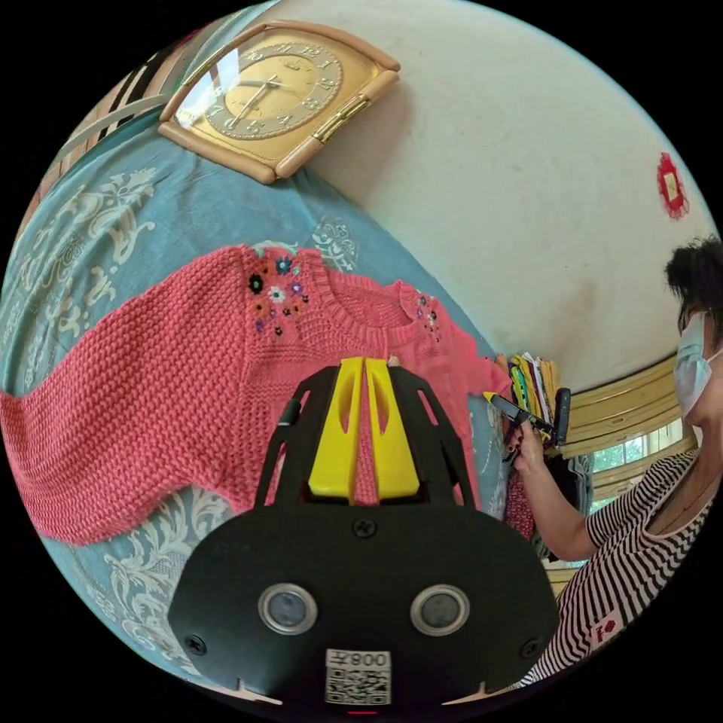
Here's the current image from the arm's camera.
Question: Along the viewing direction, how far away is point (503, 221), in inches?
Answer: Its depth is about 16.1 inches.

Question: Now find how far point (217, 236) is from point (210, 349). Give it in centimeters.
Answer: They're about 17.4 centimeters apart.

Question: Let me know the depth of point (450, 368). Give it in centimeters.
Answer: It's about 46.5 centimeters away.

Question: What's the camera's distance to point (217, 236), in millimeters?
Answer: About 219 millimeters from the camera.

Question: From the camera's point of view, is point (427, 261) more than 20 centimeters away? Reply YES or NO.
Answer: YES

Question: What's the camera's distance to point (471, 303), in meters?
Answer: It's 0.682 meters away.

